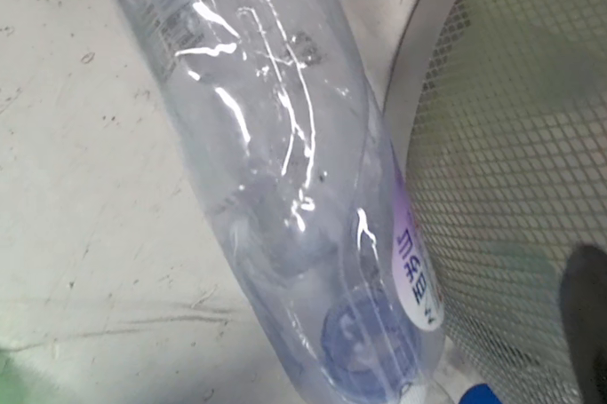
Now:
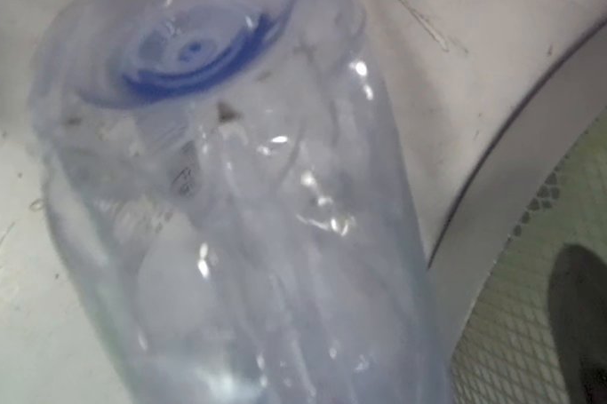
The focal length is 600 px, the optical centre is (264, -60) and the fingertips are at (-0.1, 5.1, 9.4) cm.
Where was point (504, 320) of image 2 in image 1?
[438, 123]
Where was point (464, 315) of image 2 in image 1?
[408, 126]
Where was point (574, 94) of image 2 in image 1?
out of view
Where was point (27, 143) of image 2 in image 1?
[74, 8]
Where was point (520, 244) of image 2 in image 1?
[443, 64]
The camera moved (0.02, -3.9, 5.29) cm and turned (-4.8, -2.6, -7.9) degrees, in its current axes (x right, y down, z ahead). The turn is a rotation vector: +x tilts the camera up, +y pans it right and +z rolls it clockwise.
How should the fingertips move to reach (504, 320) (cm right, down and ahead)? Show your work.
Match in image 1: (438, 123)
Lens distortion: small
Without the rotation = (438, 123) rotated by (4.8, 2.6, 7.9) degrees = (440, 95)
Shift in y = 95 - 320 = -225 px
Pixels from centre = 95 - (-60) = 155 px
Depth = (focal length * move down - pixels from centre * move ahead) / shift = (600 * (-3.9) - 155 * 5.29) / (-225) = (-2340 - 819.95) / (-225) = -3159.95 / (-225) = 14.0 cm
Right of the camera ≈ 5.6 cm
Down from the camera ≈ 8.3 cm
From the fingertips = (right, down, depth) - fingertips = (5.6, 8.3, 14.0) - (-0.1, 5.1, 9.4) = (5.7, 3.2, 4.6) cm
If I closed now, would that point be between the fingertips? no
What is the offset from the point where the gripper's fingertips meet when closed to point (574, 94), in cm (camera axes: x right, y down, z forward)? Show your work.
Match in image 1: out of view, so can't triangulate
Depth by eye ≈ 15.2 cm
Right of the camera ≈ 7.9 cm
Down from the camera ≈ 3.7 cm
From the fingertips = (right, down, depth) - fingertips = (7.9, 3.7, 15.2) - (-0.1, 5.1, 9.4) = (8.0, -1.4, 5.8) cm
If I closed now, would that point be between the fingertips? no
